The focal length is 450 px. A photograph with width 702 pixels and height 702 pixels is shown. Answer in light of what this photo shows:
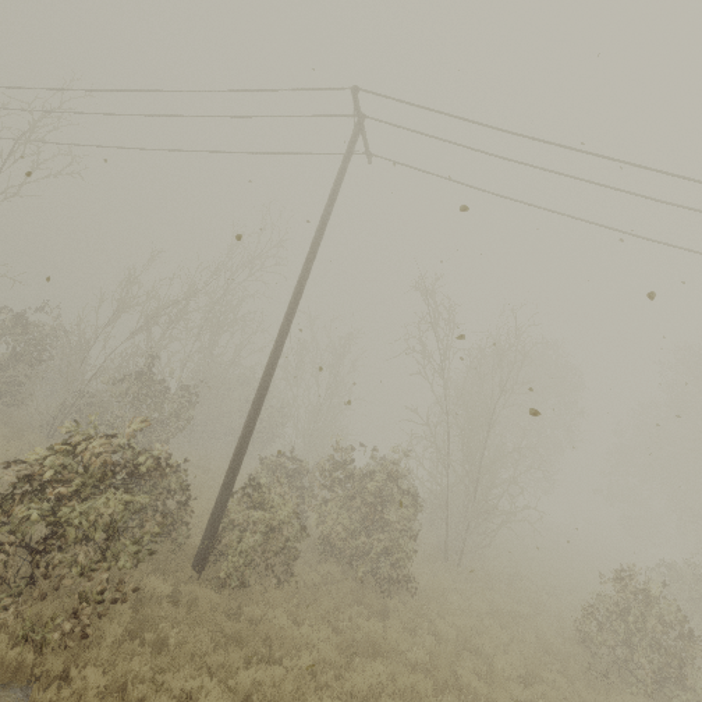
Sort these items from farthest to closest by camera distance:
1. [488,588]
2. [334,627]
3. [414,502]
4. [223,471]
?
[223,471] → [488,588] → [414,502] → [334,627]

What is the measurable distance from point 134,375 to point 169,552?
9316 mm

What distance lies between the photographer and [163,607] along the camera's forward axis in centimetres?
810

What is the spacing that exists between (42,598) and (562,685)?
1018 cm

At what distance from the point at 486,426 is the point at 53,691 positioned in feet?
60.2

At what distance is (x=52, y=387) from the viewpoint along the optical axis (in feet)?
90.3

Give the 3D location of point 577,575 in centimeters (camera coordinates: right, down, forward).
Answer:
(1079, 1057, 2143)

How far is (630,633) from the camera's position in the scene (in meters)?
11.4

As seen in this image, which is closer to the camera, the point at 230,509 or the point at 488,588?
the point at 230,509

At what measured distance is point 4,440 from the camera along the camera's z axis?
15369 millimetres

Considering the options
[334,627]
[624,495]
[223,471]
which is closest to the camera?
[334,627]

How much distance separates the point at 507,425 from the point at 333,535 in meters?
23.0

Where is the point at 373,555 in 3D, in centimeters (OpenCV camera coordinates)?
(65, 530, 1213)

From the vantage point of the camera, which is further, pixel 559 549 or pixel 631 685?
pixel 559 549

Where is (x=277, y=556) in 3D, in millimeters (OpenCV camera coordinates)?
(-1717, 4915, 11297)

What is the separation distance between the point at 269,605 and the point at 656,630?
29.4 ft

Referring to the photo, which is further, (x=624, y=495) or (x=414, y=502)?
(x=624, y=495)

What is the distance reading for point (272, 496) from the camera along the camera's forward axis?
34.9 feet

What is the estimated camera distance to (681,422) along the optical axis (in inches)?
1281

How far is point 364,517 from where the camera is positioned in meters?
13.5

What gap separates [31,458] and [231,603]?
4.62 meters

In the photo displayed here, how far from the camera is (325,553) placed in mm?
12998

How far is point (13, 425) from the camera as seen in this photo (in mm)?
18620
